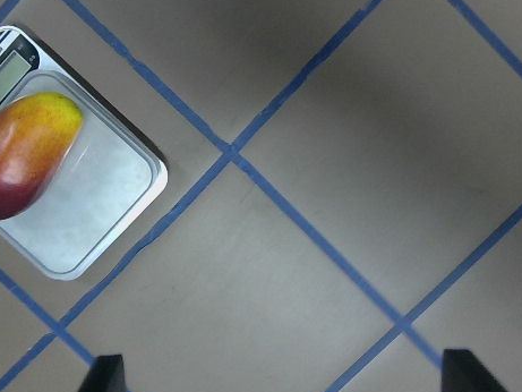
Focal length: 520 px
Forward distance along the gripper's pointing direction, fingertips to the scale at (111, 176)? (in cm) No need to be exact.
~31 centimeters.

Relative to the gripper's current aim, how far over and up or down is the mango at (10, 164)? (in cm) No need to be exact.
19 centimeters to the left and 4 centimeters up.

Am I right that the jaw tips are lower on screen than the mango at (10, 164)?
Yes.

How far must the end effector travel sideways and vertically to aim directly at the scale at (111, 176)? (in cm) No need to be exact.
13 centimeters to the left and 2 centimeters up.

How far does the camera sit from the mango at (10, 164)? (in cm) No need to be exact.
~40 centimeters.

